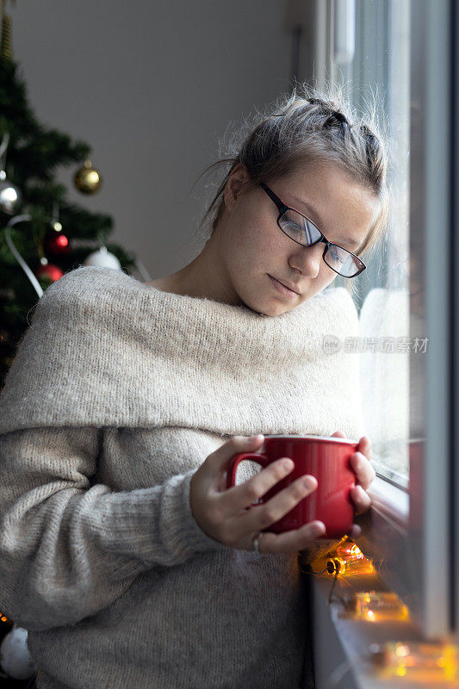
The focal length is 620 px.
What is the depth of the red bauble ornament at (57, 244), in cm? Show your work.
Opposite edges: (44, 244), (70, 243)
Actual size ≈ 7.7 cm
Size in pixels = √((70 − 44)² + (244 − 243)²) = 26 px
Depth = focal length × actual size / size in pixels = 620 × 7.7 / 26 = 183.6 cm
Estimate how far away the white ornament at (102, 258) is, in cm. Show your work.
Opposite edges: (84, 262), (121, 267)
Actual size ≈ 11.0 cm
Size in pixels = √((121 − 84)² + (267 − 262)²) = 37 px
Depth = focal length × actual size / size in pixels = 620 × 11.0 / 37 = 184.3 cm
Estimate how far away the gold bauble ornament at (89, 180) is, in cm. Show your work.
Opposite edges: (78, 168), (97, 192)
Actual size ≈ 9.5 cm
Size in pixels = √((97 − 78)² + (192 − 168)²) = 31 px
Depth = focal length × actual size / size in pixels = 620 × 9.5 / 31 = 190.0 cm
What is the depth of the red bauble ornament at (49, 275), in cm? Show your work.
Opposite edges: (37, 273), (63, 273)
Actual size ≈ 7.5 cm
Size in pixels = 63 − 37 = 26 px
Depth = focal length × actual size / size in pixels = 620 × 7.5 / 26 = 178.8 cm
